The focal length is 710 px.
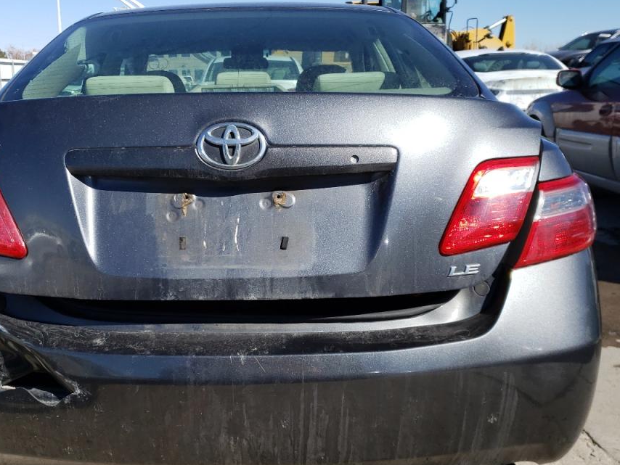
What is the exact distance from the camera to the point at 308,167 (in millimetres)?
1669

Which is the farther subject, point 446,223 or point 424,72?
point 424,72

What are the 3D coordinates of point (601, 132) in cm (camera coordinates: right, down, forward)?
(241, -83, 605)

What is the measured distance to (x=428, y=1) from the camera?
20660 millimetres

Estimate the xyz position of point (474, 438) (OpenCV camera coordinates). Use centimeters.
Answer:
(39, 50, 172)

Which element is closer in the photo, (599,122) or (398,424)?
(398,424)

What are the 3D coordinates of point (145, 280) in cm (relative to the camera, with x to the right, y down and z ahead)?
(-40, 11, 168)

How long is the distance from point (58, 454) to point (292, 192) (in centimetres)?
86

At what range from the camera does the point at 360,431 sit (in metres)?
1.66

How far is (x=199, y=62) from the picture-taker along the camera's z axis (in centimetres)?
250

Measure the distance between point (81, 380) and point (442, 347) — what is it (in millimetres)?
842

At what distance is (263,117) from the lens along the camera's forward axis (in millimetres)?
1695

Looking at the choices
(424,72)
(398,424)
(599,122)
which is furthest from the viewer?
(599,122)

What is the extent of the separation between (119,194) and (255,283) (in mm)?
393

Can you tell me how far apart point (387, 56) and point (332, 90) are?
20.4 inches

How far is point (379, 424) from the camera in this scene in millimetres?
1661

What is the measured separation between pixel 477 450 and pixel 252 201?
818mm

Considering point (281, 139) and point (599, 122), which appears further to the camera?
point (599, 122)

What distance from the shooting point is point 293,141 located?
1671mm

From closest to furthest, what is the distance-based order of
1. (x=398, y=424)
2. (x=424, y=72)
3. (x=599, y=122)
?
(x=398, y=424) < (x=424, y=72) < (x=599, y=122)

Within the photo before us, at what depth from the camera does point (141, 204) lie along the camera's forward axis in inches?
66.8

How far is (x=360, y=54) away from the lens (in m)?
2.63

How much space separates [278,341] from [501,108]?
828 mm
